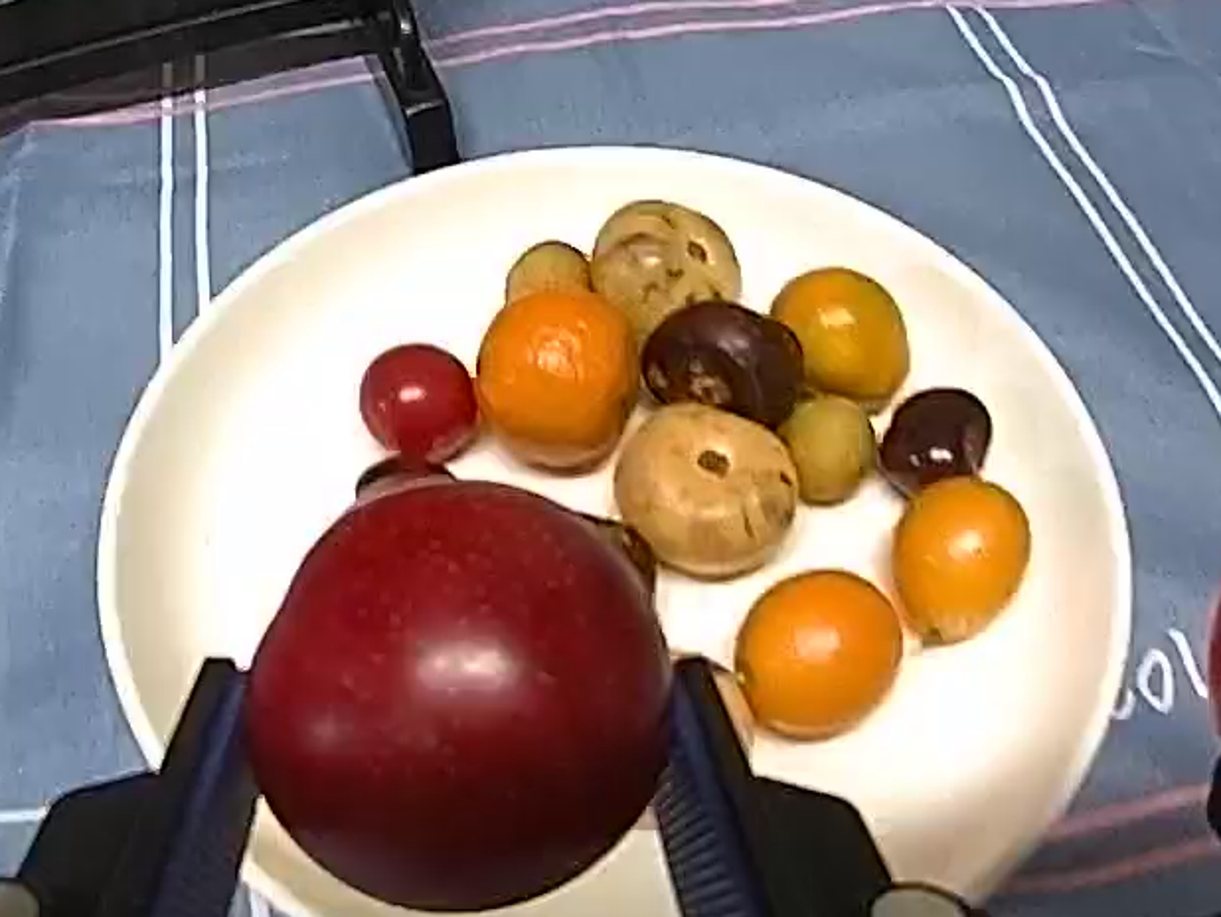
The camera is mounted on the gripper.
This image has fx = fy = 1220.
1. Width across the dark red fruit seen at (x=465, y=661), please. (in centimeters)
About 3.7 cm.
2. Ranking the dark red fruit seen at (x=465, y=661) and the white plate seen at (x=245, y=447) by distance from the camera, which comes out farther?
The white plate.
